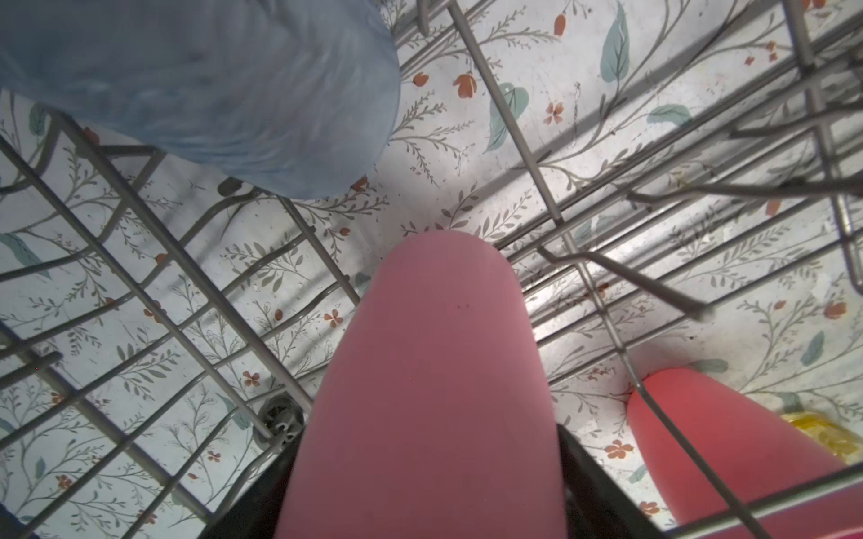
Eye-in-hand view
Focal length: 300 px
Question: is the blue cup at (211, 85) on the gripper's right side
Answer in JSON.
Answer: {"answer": false}

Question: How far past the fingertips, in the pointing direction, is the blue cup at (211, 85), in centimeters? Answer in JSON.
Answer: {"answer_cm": 0.8}

